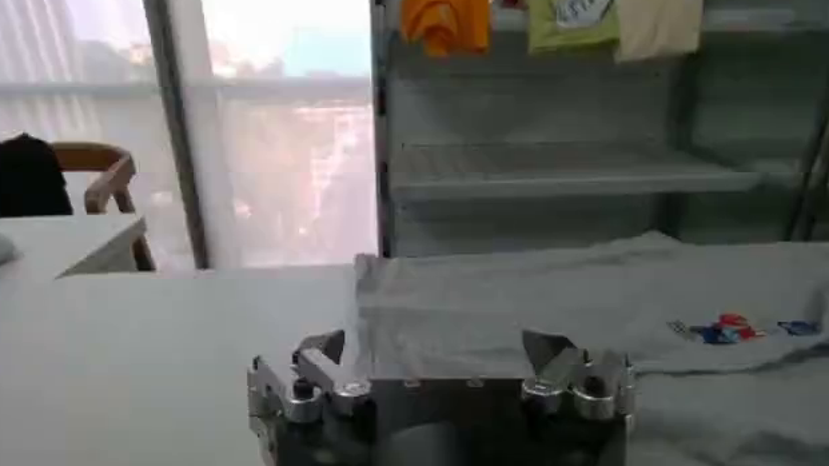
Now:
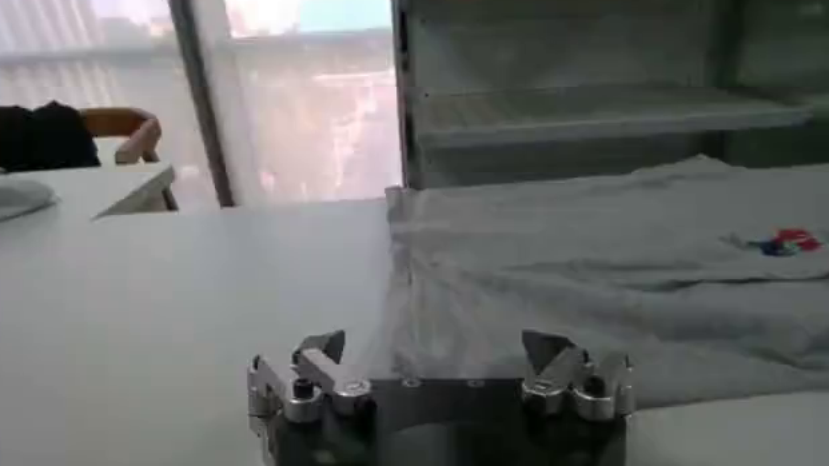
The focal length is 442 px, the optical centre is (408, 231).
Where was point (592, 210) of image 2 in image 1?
[552, 287]
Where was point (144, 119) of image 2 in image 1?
[118, 156]
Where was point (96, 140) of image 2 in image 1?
[66, 174]
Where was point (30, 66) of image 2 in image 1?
[4, 97]
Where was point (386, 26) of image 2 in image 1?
[367, 71]
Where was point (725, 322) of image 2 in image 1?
[667, 418]
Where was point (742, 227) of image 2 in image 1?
[689, 311]
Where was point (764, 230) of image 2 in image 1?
[707, 315]
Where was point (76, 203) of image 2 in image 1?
[40, 259]
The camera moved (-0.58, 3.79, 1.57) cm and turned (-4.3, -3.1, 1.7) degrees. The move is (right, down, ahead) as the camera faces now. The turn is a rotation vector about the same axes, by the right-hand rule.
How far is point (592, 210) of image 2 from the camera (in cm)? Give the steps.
Same point in image 1: (552, 287)
Lens distortion: small
Corrected for the turn = (552, 287) rotated by (4.3, 3.1, -1.7) degrees = (579, 250)
Disparity in y = 250 - 210 = 40 px
Pixels from centre = 250 - 231 = 19 px
Depth = (focal length * move down - pixels from centre * move ahead) / disparity = (442 * 3.79 - 19 * 1.57) / 40 = (1675.18 - 29.83) / 40 = 1645.35 / 40 = 41.1 cm
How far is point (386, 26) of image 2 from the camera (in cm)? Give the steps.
Same point in image 1: (367, 71)
Lens distortion: small
Corrected for the turn = (367, 71) rotated by (4.3, 3.1, -1.7) degrees = (385, 34)
Disparity in y = 34 - 26 = 8 px, too small to triangulate
Estimated depth ≈ 142.2 cm
